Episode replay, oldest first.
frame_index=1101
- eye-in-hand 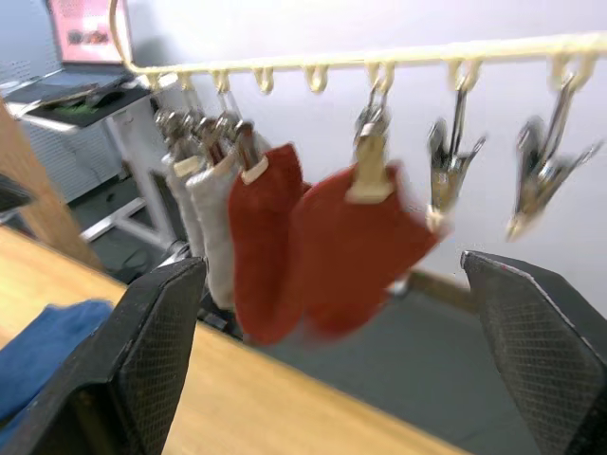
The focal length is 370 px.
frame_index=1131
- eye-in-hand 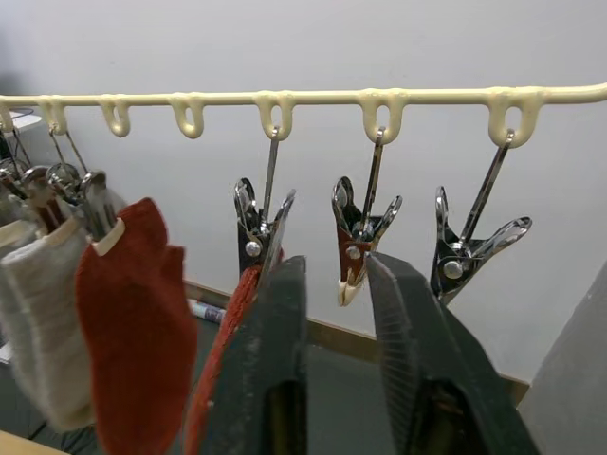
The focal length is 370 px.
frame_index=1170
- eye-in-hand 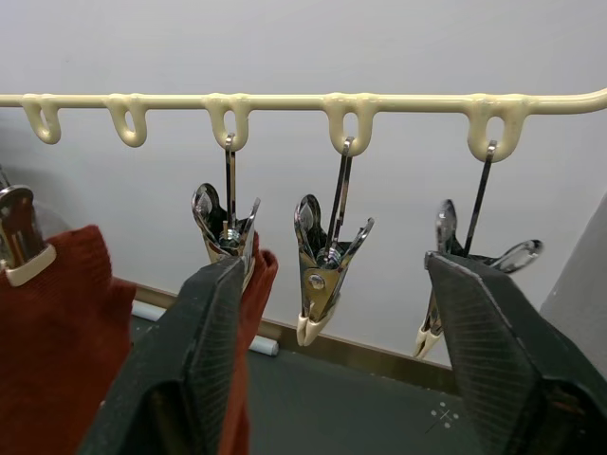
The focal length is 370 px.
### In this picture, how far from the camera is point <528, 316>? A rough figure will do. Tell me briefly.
3 inches or so.

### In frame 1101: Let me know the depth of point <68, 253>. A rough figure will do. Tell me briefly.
I'd estimate 21 inches.

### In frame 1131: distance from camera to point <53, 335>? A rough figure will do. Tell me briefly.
Point <53, 335> sits about 9 inches away.

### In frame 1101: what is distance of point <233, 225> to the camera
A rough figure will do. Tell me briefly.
11 inches, roughly.

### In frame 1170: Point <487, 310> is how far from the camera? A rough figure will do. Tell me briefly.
Close to 3 inches.

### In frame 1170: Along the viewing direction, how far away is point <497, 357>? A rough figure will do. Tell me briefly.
I'd say 3 inches.

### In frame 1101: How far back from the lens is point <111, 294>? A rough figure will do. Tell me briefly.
Approximately 16 inches.

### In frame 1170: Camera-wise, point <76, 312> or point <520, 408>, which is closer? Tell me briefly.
Closer: point <520, 408>

